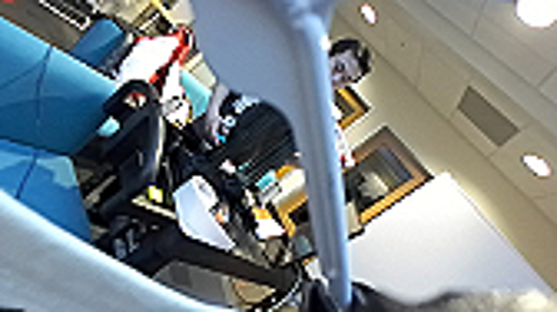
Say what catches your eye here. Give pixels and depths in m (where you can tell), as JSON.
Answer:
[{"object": "sofa", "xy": [41, 107], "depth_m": 0.904}, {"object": "person", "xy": [250, 124]}]

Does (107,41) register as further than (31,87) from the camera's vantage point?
Yes

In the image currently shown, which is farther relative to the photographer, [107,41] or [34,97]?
[107,41]

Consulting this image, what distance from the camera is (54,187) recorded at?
1011 mm

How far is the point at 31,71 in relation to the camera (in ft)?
2.730

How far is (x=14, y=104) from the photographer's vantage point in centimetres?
85.4

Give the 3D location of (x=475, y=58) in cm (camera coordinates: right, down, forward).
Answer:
(157.3, -83.1, 231.5)

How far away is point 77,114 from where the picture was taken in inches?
38.88

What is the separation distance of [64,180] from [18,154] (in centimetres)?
16.0

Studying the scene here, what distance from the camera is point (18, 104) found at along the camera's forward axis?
859mm

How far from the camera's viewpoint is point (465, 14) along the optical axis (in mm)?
2231

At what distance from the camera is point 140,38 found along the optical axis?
1.718m

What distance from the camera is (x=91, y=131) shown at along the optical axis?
105.8cm

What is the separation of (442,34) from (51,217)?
2.843 meters

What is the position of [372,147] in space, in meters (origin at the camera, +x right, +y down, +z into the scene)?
(1.289, -0.217, 3.902)

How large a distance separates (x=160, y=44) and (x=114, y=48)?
25.6 cm

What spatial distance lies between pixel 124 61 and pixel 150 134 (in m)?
1.129
